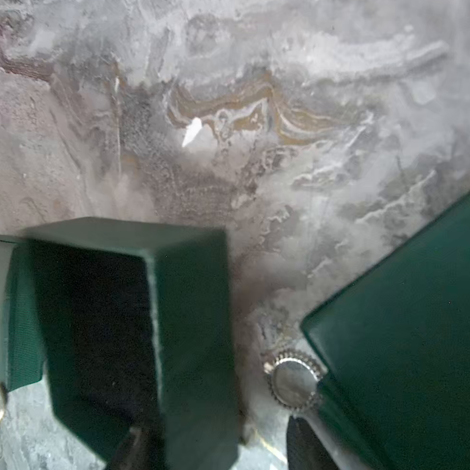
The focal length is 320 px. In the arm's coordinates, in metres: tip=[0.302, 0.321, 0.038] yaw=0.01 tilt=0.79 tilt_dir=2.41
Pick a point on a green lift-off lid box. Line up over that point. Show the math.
Green lift-off lid box: at (3, 345)
Spot straight below the gripper: (267, 408)
Offset right in the image ≈ -0.168 m
Offset up in the image ≈ 0.002 m
Image right, in the arm's axes = (cos(yaw), sin(yaw)) = (cos(0.01), sin(0.01)) = (1.000, 0.010)
Image up, in the arm's axes = (-sin(yaw), cos(yaw)) = (-0.010, 1.000)
Move = offset right × image right + offset up × image up = -0.168 × (1.000, 0.010) + 0.002 × (-0.010, 1.000) = (-0.168, 0.000) m
New position = tip + move = (0.302, 0.321) + (-0.168, 0.000) = (0.134, 0.321) m
Distance to move = √((-0.168)² + 0.000²) = 0.168 m
Lined up to begin with (within 0.02 m)? 0.168 ≥ 0.02, so no
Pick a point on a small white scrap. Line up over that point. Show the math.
Small white scrap: at (195, 125)
Spot straight below the gripper: (267, 408)
Offset right in the image ≈ -0.033 m
Offset up in the image ≈ 0.103 m
Image right, in the arm's axes = (cos(yaw), sin(yaw)) = (cos(0.01), sin(0.01)) = (1.000, 0.010)
Image up, in the arm's axes = (-sin(yaw), cos(yaw)) = (-0.010, 1.000)
Move = offset right × image right + offset up × image up = -0.033 × (1.000, 0.010) + 0.103 × (-0.010, 1.000) = (-0.034, 0.103) m
New position = tip + move = (0.302, 0.321) + (-0.034, 0.103) = (0.268, 0.424) m
Distance to move = √((-0.034)² + 0.103²) = 0.108 m
Lined up to begin with (within 0.02 m)? 0.108 ≥ 0.02, so no
